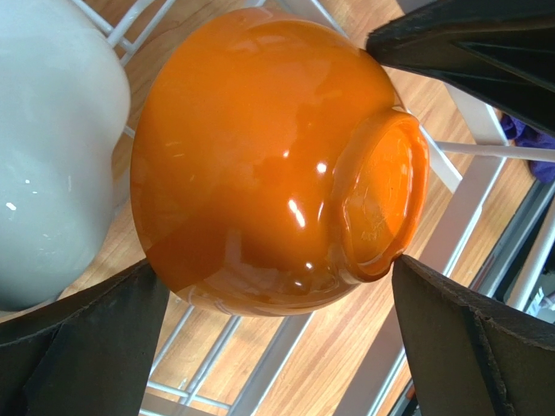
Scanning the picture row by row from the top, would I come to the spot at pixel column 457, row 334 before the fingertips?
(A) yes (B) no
B

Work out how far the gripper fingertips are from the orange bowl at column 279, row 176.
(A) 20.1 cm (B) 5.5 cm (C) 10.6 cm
B

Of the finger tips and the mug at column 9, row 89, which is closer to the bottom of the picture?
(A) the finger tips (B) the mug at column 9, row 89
A

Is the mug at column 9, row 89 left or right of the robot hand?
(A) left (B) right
A

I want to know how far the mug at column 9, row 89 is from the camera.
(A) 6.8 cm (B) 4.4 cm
A

